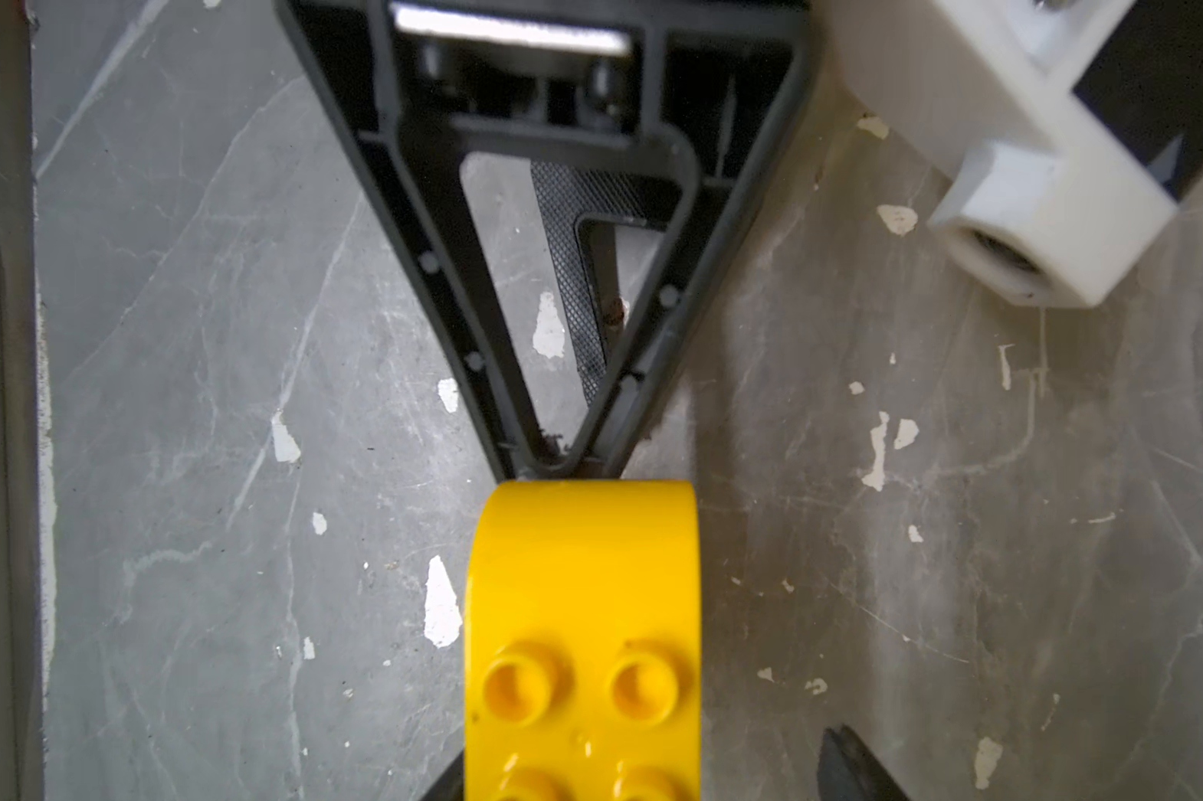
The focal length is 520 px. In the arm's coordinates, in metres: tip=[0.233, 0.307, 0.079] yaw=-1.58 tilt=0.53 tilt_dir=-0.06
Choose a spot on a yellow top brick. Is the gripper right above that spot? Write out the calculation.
Yellow top brick: at (579, 596)
Where the gripper would land: (655, 756)
Gap right in the image ≈ -0.011 m
Gap up in the image ≈ 0.032 m
Image right, in the arm's axes = (cos(yaw), sin(yaw)) = (cos(-1.58), sin(-1.58)) = (-0.009, -1.000)
Image up, in the arm's axes = (-sin(yaw), cos(yaw)) = (1.000, -0.009)
Move = gap right × image right + gap up × image up = -0.011 × (-0.009, -1.000) + 0.032 × (1.000, -0.009) = (0.032, 0.011) m
Goal = tip + move = (0.233, 0.307) + (0.032, 0.011) = (0.265, 0.318) m
Length of the move = √(0.032² + 0.011²) = 0.034 m
Lined up (within 0.02 m)? 0.034 ≥ 0.02, so no
